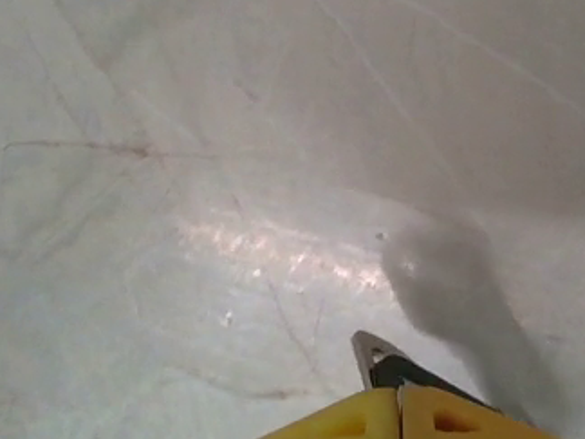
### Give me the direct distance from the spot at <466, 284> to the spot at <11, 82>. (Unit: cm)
8.8 cm

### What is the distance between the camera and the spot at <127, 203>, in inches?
5.3 in

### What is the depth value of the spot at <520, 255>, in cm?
11.7 cm

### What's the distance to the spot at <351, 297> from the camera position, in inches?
5.1 in

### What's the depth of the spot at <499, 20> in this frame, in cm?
10.2 cm

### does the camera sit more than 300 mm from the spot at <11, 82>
No

